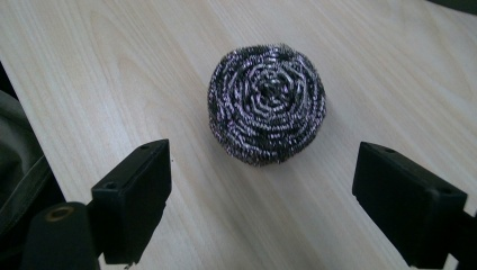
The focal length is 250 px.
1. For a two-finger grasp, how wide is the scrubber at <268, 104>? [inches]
2.2 in
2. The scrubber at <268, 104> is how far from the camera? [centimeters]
11.2 cm
